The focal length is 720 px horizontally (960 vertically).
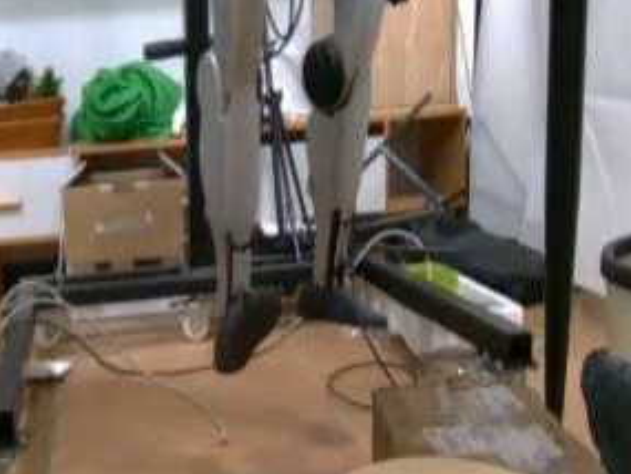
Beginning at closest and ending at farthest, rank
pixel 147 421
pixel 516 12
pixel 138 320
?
pixel 147 421, pixel 138 320, pixel 516 12

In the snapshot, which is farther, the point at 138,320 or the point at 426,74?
the point at 426,74

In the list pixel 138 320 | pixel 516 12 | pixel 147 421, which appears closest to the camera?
pixel 147 421

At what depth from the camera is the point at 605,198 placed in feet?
6.390

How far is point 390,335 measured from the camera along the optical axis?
1906 millimetres

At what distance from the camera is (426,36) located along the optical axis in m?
2.494

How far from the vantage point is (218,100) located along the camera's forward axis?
1.144m

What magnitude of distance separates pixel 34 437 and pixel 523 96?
160.0 centimetres

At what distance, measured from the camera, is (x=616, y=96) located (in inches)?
75.16

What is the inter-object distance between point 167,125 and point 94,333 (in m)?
0.607

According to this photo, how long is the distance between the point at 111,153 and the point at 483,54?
121.4 cm

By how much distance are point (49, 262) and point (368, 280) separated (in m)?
1.053

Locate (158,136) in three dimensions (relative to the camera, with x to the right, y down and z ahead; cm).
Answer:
(-49.7, -23.6, 225.6)

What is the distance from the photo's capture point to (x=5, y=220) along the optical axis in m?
2.120

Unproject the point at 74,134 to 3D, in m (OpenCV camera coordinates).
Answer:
(-0.778, -0.250, 2.273)

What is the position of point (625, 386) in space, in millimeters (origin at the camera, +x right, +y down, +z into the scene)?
(48, 18, 119)

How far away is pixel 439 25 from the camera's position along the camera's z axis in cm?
249.9

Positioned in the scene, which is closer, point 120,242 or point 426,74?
point 120,242

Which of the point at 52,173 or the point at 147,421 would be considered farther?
the point at 52,173

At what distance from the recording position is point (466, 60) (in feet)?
8.349

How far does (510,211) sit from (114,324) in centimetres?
126.4

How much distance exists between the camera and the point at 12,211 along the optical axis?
2.125 metres

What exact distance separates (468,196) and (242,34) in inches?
63.77
